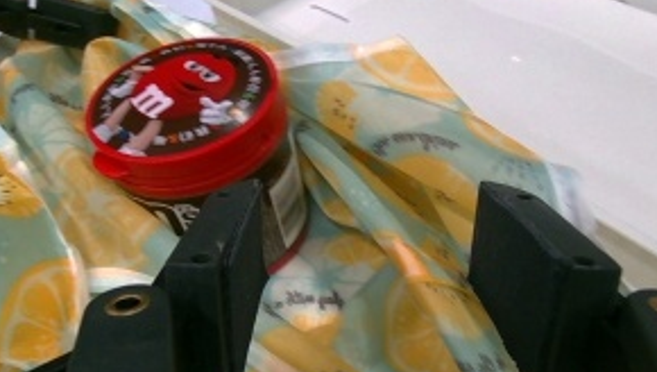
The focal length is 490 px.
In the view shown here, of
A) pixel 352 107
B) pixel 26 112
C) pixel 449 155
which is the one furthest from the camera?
pixel 26 112

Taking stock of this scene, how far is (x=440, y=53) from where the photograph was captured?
28.0 cm

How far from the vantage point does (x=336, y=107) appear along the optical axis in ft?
0.568

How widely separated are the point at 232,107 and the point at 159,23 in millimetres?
101

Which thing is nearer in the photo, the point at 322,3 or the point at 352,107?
the point at 352,107

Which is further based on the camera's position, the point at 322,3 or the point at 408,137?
the point at 322,3

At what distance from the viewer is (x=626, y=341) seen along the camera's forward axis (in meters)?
0.067

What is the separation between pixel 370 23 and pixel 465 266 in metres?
0.193

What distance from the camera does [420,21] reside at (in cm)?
30.3

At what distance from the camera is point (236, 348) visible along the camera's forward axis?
0.078 meters

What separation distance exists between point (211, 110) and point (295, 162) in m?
0.041

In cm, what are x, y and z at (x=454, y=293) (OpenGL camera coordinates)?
(3.7, -3.2, -14.6)

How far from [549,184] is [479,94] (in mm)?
137

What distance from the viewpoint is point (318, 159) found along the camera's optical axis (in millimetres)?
178

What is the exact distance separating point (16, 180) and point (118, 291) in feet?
0.403

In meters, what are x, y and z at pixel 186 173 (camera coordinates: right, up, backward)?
(-0.041, 0.004, -0.143)

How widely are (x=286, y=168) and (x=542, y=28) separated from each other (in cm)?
19.7

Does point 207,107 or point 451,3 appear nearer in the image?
point 207,107

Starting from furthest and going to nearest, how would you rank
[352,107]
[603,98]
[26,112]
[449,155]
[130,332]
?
[603,98], [26,112], [352,107], [449,155], [130,332]

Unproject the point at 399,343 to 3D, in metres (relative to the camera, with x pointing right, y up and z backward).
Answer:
(0.024, -0.053, -0.164)

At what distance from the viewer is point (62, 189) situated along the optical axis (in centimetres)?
16.3

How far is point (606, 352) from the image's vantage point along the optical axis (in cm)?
7.3

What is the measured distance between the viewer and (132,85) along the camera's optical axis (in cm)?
16.3
